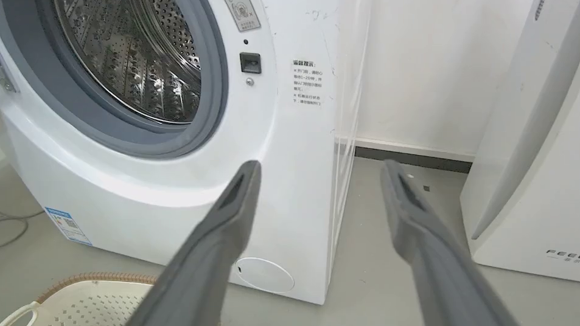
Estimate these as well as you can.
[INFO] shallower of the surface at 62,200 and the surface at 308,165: surface at 308,165
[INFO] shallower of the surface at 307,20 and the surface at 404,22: surface at 307,20
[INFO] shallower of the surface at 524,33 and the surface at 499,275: surface at 524,33
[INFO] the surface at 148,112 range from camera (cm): 57
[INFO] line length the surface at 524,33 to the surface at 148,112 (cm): 69
